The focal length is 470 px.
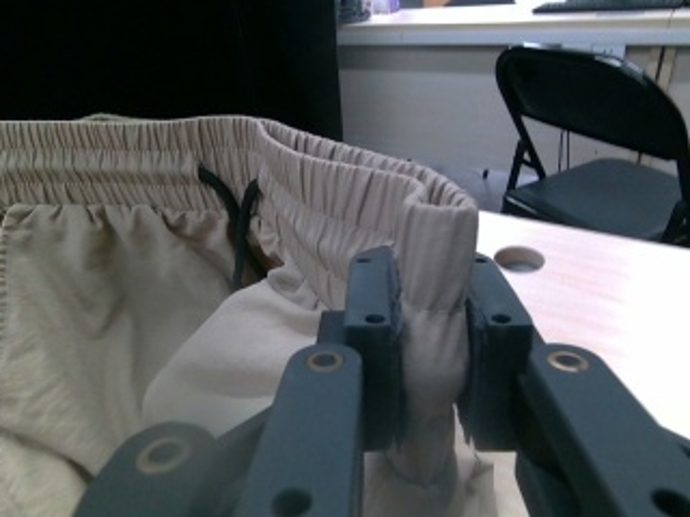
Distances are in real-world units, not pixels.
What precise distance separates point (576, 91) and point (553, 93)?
2.79 inches

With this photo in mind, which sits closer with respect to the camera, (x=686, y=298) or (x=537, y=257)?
(x=686, y=298)

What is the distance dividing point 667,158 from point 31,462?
90.7 cm

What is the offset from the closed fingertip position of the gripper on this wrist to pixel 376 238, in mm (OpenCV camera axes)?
(-6, -13, 37)

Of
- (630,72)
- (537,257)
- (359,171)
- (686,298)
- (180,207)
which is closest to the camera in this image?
(359,171)

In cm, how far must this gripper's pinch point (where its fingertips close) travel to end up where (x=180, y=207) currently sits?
17.6

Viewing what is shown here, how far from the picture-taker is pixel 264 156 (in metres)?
0.206

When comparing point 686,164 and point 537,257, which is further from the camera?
point 686,164

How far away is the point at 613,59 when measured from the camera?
0.723 metres

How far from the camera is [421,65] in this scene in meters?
1.655

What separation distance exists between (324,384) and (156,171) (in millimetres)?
212

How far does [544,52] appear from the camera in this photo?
2.779 feet

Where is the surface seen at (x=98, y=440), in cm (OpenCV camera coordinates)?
(-11.2, 8.3, 22.0)

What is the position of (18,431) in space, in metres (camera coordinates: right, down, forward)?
(-0.148, 0.079, 0.222)

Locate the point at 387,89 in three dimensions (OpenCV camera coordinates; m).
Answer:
(0.162, -0.647, 1.782)

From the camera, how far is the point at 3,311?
246mm

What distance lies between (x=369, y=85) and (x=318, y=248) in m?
1.773

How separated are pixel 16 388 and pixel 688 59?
1553 mm

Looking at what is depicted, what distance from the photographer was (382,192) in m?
0.139

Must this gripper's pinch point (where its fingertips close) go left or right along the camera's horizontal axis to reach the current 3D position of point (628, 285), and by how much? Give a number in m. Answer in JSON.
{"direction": "right", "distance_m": 0.240}

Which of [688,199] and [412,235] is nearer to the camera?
[412,235]

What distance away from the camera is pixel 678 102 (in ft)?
4.091

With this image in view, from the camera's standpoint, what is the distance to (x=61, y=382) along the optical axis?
0.770 feet

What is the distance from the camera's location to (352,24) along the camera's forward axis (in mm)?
1753

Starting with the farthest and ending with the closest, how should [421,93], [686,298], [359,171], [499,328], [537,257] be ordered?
[421,93], [537,257], [686,298], [359,171], [499,328]

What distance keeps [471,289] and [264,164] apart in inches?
5.73

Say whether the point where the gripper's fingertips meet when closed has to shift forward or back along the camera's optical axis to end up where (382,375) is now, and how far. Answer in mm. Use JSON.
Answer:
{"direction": "back", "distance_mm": 36}
